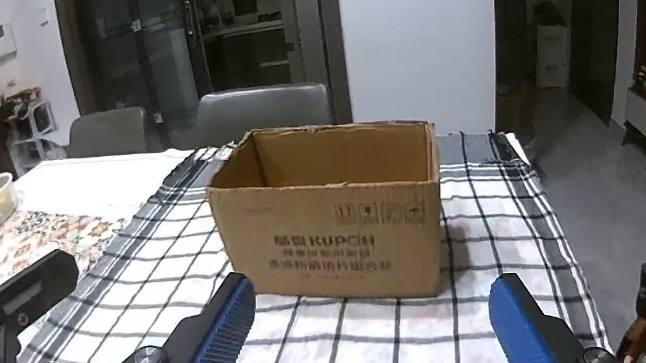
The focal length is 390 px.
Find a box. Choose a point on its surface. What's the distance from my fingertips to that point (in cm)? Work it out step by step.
Where the fingertips would meet: pixel (375, 278), depth ≈ 12.9 cm
Box: pixel (330, 217), depth ≈ 36.3 cm
Forward = object depth - fingertip depth = 36.3 - 12.9 = 23.4 cm
Right of the fingertips ≈ -4.0 cm
Down from the fingertips ≈ 0.8 cm
Straight-line distance = √(forward² + right² + down²) = √(23.4² + (-4.0)² + 0.8²) = 23.8 cm
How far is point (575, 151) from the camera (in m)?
2.196
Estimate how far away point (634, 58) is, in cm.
200.3
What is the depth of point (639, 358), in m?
0.327
